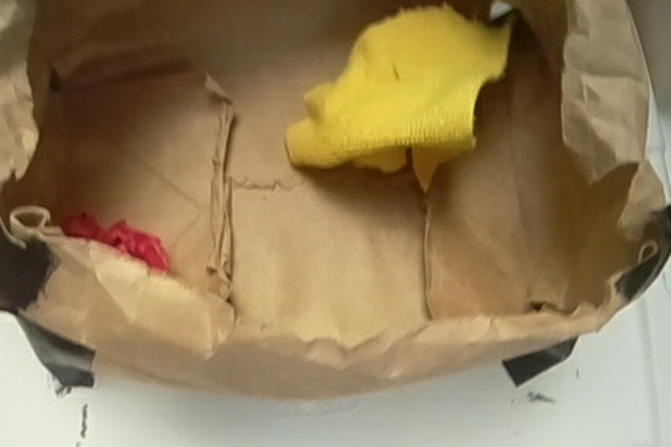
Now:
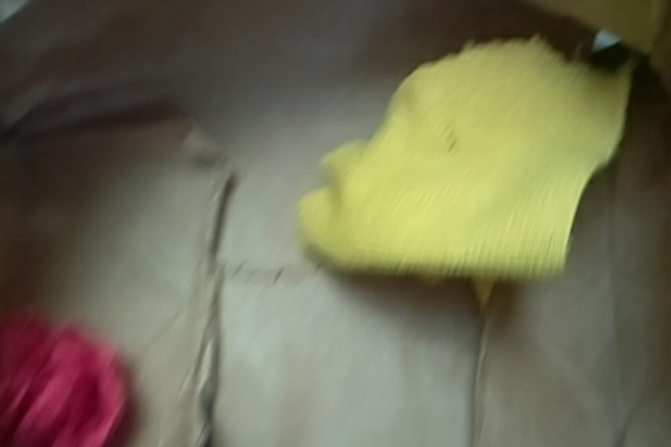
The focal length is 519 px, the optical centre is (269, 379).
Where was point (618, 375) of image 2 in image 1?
[525, 244]
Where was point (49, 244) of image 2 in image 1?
[93, 169]
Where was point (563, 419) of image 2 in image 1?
[489, 277]
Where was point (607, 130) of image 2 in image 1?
[496, 60]
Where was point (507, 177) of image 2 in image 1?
[433, 90]
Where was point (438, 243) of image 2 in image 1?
[392, 130]
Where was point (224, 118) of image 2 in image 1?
[228, 72]
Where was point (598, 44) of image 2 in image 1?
[494, 14]
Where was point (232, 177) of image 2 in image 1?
[235, 116]
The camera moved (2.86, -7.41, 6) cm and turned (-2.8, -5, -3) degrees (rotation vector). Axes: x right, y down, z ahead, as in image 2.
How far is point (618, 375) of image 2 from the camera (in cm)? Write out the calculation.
In image 1: (525, 244)
Lens distortion: too large to triangulate
Depth ≈ 18.9 cm
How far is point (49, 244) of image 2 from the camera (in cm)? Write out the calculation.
In image 1: (93, 169)
Lens distortion: small
With the camera's turn undone = (93, 169) rotated by (2.8, 5, 3) degrees = (151, 137)
Parallax in y = 137 - 244 = -107 px
Pixels from centre = 137 - 379 = -242 px
Depth = (focal length · move down - pixels from centre · move ahead) / parallax = (519 · (-7.41) - (-242) · 6) / (-107) = (-3845.79 - (-1452)) / (-107) = -2393.79 / (-107) = 22.4 cm
